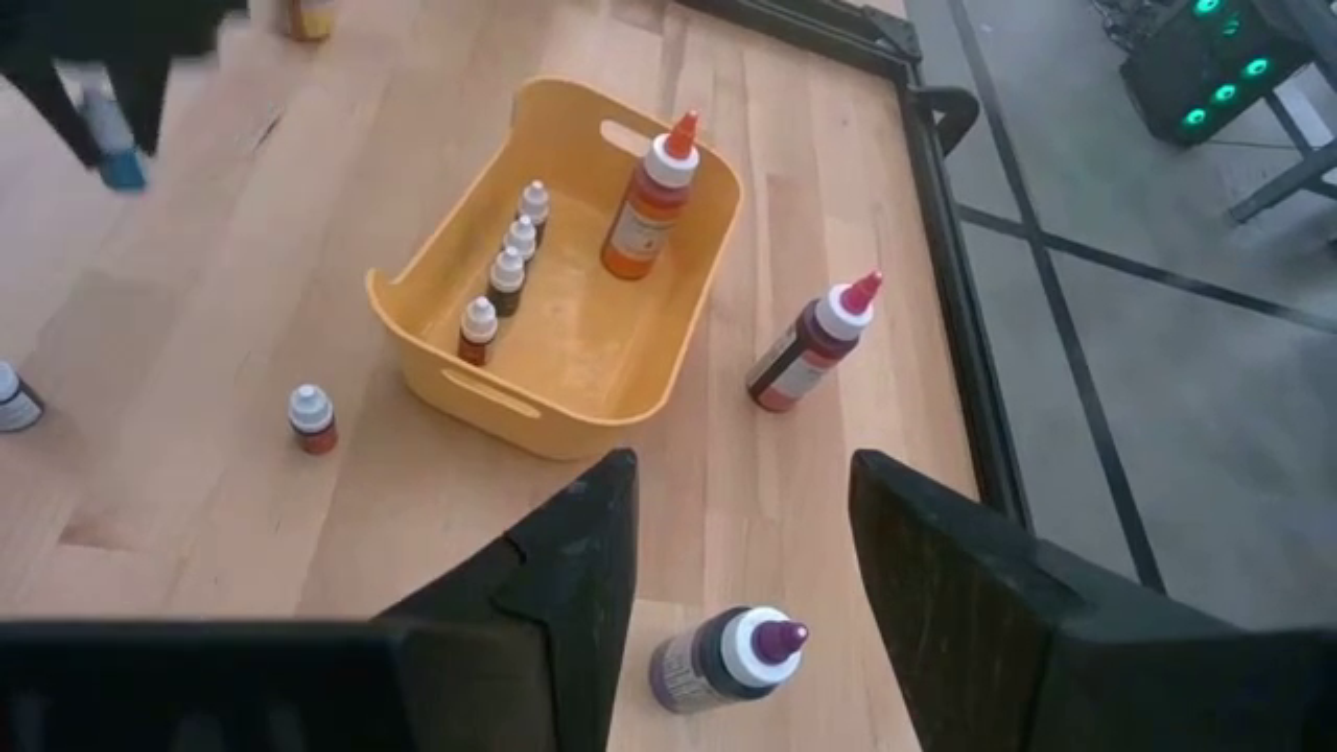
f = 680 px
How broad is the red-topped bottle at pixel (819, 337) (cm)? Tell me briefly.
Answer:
3.1 centimetres wide.
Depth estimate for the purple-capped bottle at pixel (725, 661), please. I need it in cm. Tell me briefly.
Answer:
25.7 centimetres or so.
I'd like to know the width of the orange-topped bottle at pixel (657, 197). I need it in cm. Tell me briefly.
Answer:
Around 3.2 centimetres across.
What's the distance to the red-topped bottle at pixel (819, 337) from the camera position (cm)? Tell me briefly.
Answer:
Roughly 36.8 centimetres from the viewpoint.
